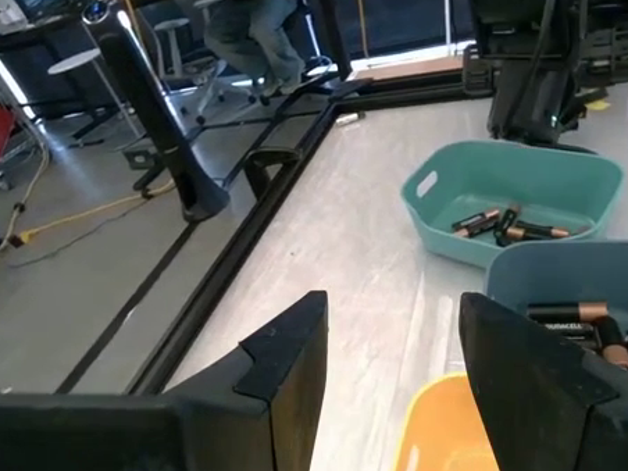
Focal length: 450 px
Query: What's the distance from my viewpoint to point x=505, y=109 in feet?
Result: 1.2
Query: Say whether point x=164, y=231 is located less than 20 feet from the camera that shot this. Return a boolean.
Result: True
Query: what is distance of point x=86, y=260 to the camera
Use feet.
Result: 8.0
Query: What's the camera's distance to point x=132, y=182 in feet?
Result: 10.1
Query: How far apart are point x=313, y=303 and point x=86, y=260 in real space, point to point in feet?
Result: 8.6
